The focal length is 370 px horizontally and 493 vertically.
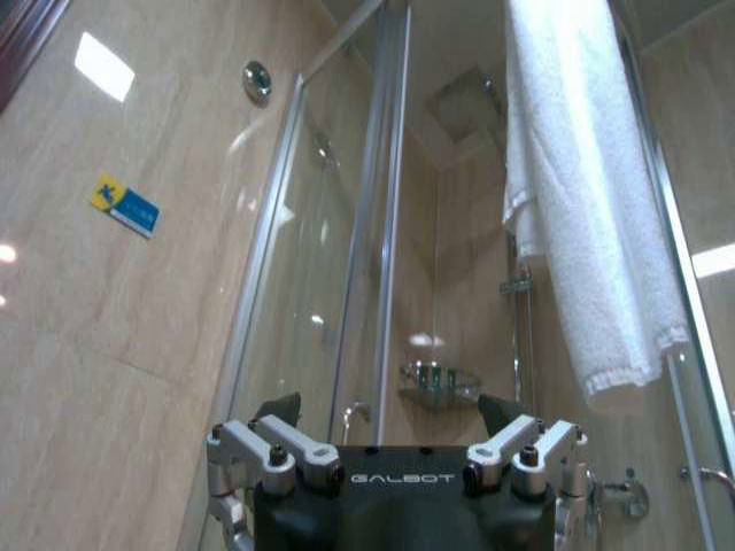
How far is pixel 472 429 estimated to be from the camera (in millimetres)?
1310

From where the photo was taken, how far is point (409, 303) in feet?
4.82

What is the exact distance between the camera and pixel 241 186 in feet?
3.32

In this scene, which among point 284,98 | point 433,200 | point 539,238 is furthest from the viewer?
point 433,200

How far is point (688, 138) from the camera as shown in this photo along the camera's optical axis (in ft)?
3.69

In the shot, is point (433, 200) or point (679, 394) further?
point (433, 200)

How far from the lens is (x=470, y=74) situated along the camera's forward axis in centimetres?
118.6

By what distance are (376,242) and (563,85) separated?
1.202ft

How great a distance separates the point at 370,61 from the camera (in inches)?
37.20

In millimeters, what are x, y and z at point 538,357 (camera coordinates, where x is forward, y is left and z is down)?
(1240, -556, 185)

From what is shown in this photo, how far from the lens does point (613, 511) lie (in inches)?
38.05

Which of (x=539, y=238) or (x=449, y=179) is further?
(x=449, y=179)

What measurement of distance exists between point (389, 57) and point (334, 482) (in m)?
0.89

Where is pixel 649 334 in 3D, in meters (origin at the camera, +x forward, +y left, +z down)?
(0.443, -0.332, 0.046)

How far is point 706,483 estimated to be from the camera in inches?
22.85

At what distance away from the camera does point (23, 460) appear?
2.012 ft

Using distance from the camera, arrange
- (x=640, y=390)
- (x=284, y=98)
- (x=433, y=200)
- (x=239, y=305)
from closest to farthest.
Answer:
(x=640, y=390) < (x=239, y=305) < (x=284, y=98) < (x=433, y=200)

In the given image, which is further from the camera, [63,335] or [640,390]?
[63,335]

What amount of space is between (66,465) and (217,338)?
1.066 feet

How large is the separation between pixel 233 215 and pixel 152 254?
219 millimetres

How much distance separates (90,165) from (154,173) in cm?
12.0

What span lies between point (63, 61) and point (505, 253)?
1338 millimetres

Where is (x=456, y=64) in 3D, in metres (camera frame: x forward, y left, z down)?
(1.165, -0.268, -0.510)
